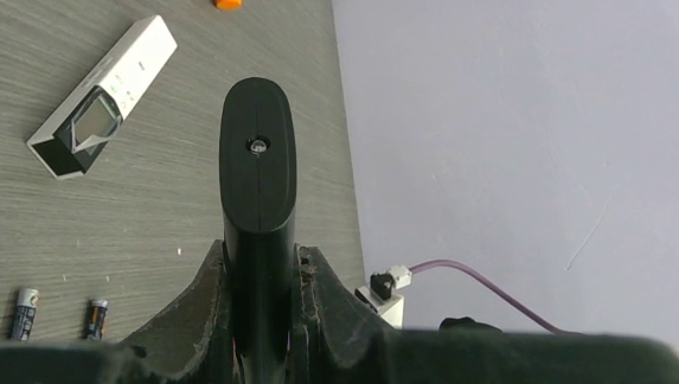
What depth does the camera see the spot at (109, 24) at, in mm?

Maybe 349 millimeters.

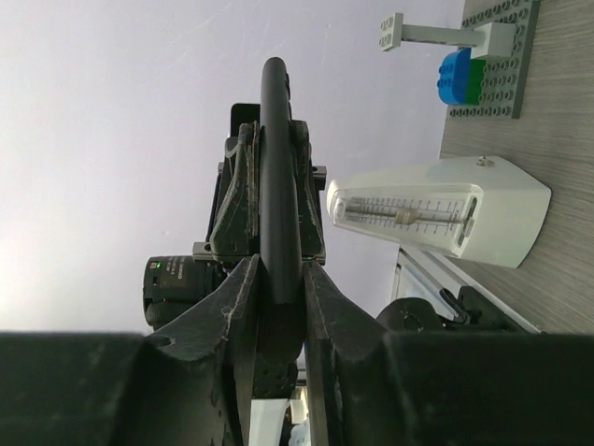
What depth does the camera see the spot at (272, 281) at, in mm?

Maybe 123 millimeters.

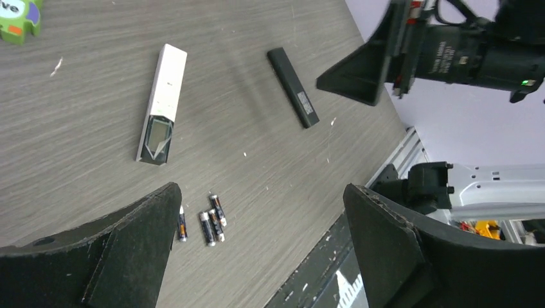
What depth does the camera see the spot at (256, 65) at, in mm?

Maybe 468 millimeters.

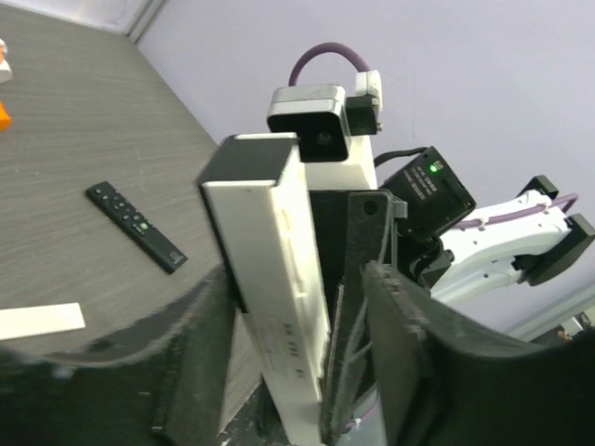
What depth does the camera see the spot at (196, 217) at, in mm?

Maybe 658 millimeters.

